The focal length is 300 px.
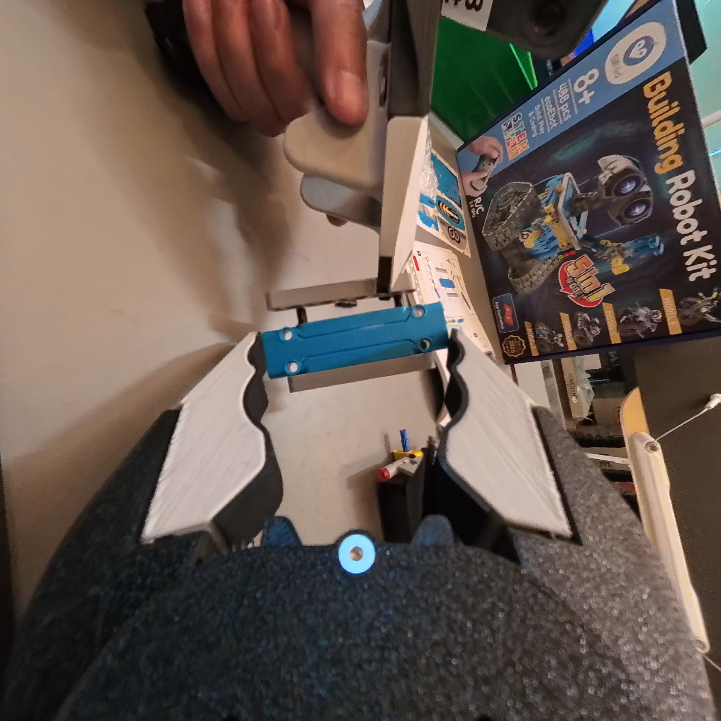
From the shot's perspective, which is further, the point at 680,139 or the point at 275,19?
the point at 680,139

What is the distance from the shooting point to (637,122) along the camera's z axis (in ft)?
1.00

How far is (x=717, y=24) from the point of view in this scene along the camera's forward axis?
259.3cm

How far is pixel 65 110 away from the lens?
12.2 cm

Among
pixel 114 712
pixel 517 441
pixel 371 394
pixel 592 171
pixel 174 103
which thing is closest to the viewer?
pixel 114 712

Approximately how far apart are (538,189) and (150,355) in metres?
0.45

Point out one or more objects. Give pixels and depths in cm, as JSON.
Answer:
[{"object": "blue panel", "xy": [353, 343], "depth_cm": 13.9}]

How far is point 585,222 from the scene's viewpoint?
347 millimetres

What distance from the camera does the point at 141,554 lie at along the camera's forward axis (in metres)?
0.06

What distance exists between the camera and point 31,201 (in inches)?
4.34

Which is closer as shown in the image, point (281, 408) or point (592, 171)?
point (281, 408)

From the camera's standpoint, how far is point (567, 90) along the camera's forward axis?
0.34 m

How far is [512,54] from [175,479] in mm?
502

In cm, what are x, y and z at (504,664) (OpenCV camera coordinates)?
(1.9, 4.0, 4.0)

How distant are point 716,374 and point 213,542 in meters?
0.51

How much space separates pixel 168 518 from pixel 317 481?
125mm

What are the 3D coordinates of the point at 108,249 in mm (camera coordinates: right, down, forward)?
(-104, -46, 125)

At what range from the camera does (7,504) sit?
0.311 feet
